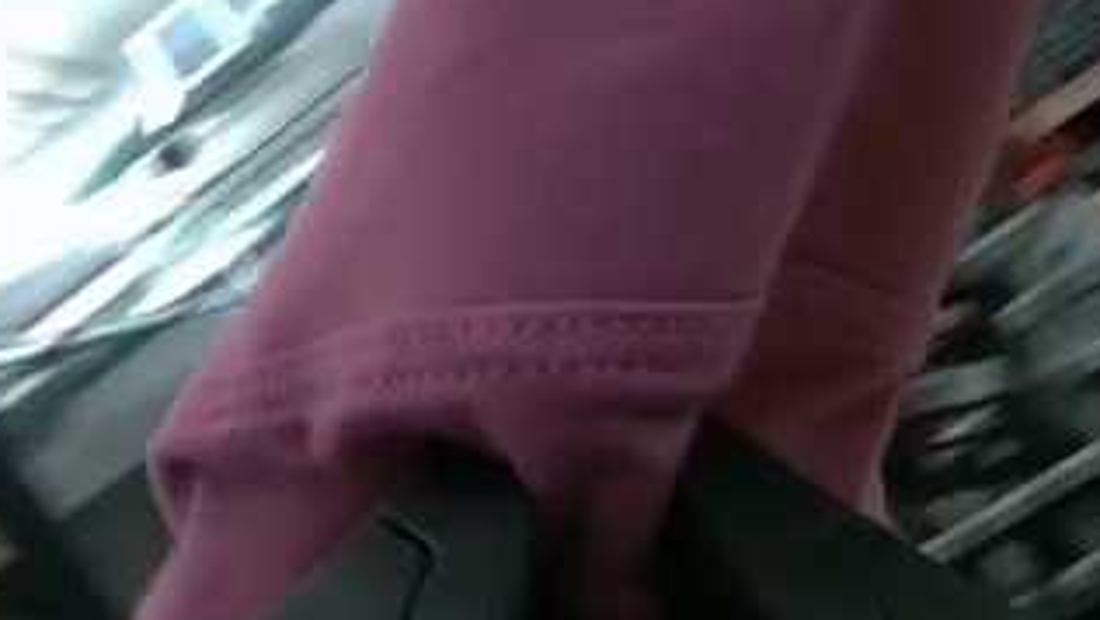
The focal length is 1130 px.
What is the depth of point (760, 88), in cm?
9.0
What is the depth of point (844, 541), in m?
0.069
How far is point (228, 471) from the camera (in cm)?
9.6
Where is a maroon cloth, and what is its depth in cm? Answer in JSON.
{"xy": [628, 231], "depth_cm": 8.8}
